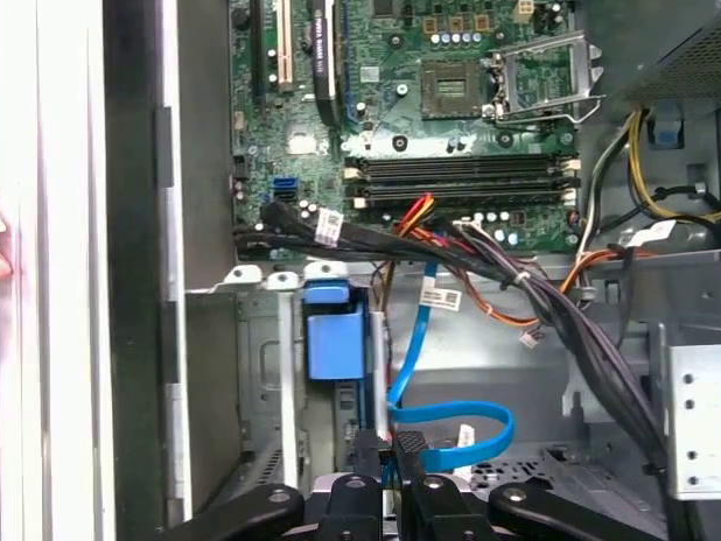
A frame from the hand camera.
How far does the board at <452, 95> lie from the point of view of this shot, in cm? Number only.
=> 33
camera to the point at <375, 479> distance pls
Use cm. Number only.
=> 12
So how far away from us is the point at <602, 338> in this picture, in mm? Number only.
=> 247
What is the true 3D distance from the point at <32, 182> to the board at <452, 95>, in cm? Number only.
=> 33
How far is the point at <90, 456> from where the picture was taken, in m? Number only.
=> 0.34
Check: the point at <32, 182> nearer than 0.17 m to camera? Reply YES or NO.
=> NO.
